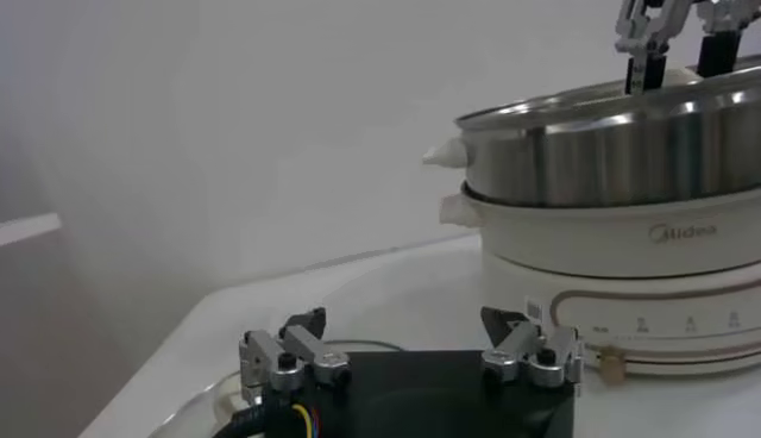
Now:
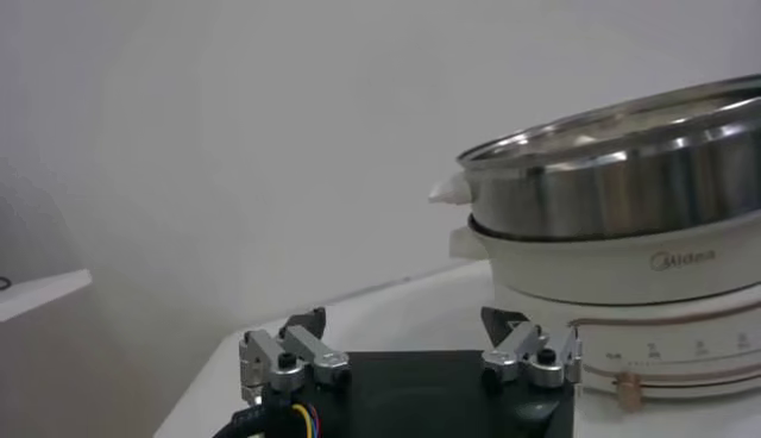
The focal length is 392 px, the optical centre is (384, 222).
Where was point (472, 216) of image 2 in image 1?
[466, 183]
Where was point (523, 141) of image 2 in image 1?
[525, 110]
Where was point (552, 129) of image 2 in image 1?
[555, 101]
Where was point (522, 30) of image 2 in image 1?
out of view
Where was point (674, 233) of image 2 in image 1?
[676, 204]
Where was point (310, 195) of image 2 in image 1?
[301, 158]
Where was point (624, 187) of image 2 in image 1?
[627, 153]
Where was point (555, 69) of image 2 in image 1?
[563, 41]
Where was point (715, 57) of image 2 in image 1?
hidden
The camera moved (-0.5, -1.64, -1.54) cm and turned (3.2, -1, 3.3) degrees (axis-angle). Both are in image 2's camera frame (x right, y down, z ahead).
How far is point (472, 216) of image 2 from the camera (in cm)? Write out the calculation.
Match in image 1: (466, 183)
Lens distortion: small
Without the rotation = (466, 183) rotated by (-3.2, 1, -3.3) degrees = (471, 200)
Parallax in y = 200 − 216 = -16 px
Pixels from centre = 200 − 222 = -22 px
Depth = (focal length × move down − pixels from centre × move ahead) / parallax = (392 × (-1.64) − (-22) × (-1.54)) / (-16) = (-642.88 − 33.88) / (-16) = -676.76 / (-16) = 42.3 cm
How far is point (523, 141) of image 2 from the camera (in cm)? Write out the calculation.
Match in image 1: (525, 110)
Lens distortion: small
Without the rotation = (525, 110) rotated by (-3.2, 1, -3.3) degrees = (525, 125)
Parallax in y = 125 − 141 = -16 px
Pixels from centre = 125 − 222 = -97 px
Depth = (focal length × move down − pixels from centre × move ahead) / parallax = (392 × (-1.64) − (-97) × (-1.54)) / (-16) = (-642.88 − 149.38) / (-16) = -792.26 / (-16) = 49.5 cm
